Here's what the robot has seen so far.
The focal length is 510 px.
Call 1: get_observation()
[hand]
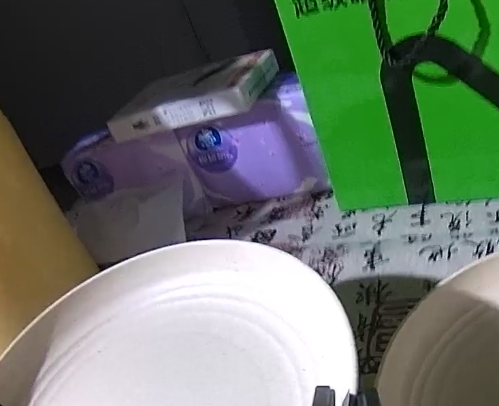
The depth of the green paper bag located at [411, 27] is 0.318 m.
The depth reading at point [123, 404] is 0.191 m.
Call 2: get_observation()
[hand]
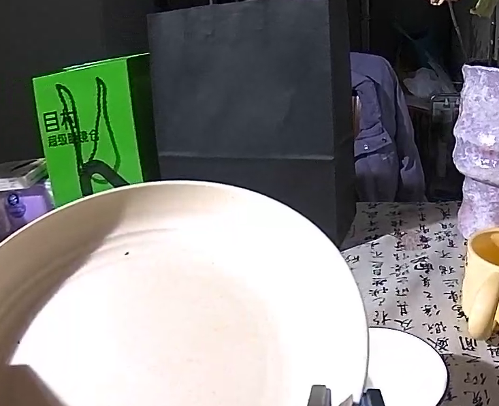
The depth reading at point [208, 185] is 0.238 m.
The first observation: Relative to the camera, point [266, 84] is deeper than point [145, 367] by 0.241 m.
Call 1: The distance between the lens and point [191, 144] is 0.458 m.
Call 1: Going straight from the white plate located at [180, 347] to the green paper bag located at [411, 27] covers 0.253 m.
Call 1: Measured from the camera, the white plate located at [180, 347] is 0.202 m away.
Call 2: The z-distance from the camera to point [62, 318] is 0.220 m.
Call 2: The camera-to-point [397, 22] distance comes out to 2.994 m.
